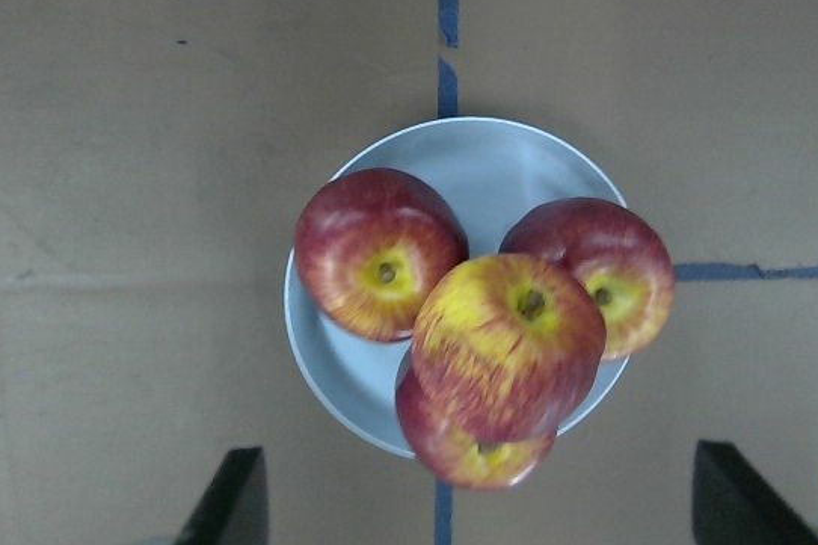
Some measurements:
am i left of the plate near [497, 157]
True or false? True
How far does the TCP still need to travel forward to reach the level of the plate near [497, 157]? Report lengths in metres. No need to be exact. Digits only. 0.19
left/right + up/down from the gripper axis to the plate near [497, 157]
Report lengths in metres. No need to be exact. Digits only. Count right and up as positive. 0.02, 0.06
